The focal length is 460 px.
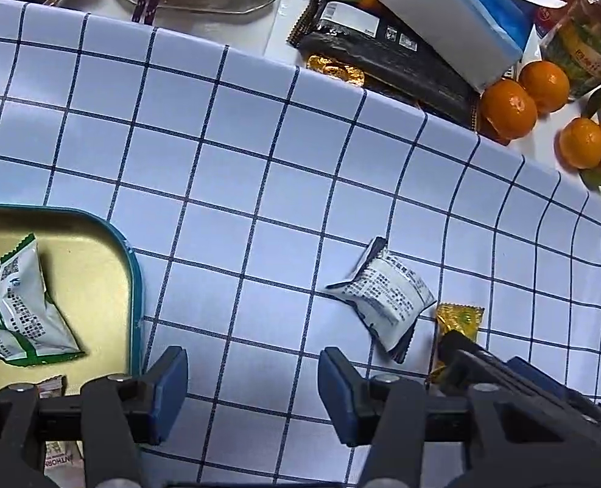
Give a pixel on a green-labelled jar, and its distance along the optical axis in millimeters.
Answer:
(597, 36), 286 millimeters

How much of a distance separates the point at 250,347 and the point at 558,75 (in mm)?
292

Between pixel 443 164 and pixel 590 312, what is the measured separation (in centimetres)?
17.7

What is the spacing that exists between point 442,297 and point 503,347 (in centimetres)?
5.8

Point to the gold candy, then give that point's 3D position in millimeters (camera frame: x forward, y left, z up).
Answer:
(460, 320), at (264, -99, -46)

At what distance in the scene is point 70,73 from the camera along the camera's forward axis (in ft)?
0.73

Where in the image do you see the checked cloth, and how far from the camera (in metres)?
(188, 158), 0.253 metres

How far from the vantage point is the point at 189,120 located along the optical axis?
9.74 inches

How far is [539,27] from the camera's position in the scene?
374 mm

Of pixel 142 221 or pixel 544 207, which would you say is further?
pixel 544 207

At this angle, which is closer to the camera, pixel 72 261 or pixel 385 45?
pixel 72 261

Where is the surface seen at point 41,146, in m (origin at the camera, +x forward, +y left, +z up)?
(0.229, 0.149, 0.058)

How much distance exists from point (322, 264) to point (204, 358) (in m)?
0.09

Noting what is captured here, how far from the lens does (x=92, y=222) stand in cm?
20.9

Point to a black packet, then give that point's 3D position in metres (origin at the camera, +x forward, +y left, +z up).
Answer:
(378, 49), at (0.285, -0.055, 0.131)

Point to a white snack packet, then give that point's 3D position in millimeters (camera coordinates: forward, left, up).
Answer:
[383, 295], at (240, -45, -27)

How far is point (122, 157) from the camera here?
24.4 cm

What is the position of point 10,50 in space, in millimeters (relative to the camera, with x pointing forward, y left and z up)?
(209, 167, 116)

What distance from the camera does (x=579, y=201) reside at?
308mm

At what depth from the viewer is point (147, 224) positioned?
0.25m

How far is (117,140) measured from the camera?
24.1cm

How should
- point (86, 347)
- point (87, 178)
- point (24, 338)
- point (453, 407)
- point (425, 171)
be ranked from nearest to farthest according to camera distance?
point (453, 407)
point (24, 338)
point (86, 347)
point (87, 178)
point (425, 171)
